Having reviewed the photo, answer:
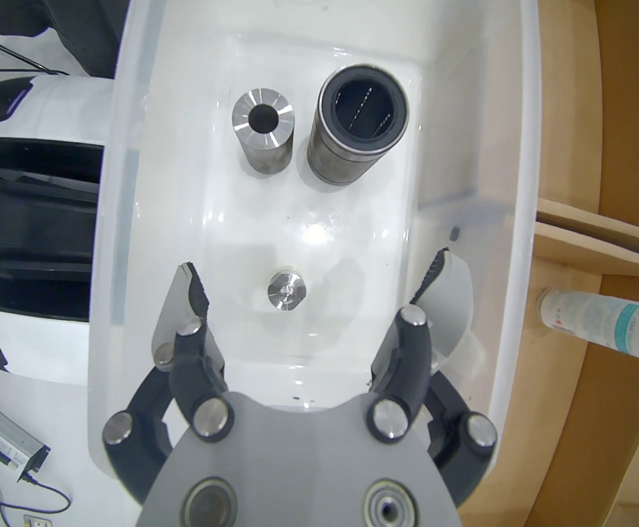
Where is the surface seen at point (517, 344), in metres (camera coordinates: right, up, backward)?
(0.104, -0.044, -0.111)

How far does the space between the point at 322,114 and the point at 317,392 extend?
213 millimetres

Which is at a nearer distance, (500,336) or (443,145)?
(500,336)

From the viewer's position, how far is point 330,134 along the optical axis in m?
0.127

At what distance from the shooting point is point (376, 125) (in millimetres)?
148

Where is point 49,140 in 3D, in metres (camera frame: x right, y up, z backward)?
(-0.453, 0.203, -0.383)

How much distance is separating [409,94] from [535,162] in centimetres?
13.6

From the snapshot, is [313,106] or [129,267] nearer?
[129,267]

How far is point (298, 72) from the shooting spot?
0.634 feet

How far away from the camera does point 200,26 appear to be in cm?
17.6

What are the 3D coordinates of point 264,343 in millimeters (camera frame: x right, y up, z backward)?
(-38, -75, -203)

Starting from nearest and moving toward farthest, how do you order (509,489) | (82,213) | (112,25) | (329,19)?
(329,19) → (509,489) → (112,25) → (82,213)

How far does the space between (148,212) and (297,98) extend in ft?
0.492

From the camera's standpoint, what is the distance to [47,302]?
430 mm

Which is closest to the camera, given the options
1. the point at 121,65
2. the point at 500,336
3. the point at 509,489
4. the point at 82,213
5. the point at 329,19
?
the point at 121,65

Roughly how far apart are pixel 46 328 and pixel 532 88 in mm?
678

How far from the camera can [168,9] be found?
11.0 cm

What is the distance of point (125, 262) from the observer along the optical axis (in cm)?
10.1

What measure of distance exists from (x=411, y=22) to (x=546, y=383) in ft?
1.155

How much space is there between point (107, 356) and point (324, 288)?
0.145m

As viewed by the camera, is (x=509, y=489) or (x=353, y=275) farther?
(x=509, y=489)

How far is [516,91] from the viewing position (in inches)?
4.38

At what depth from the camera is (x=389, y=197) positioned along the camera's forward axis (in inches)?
8.02
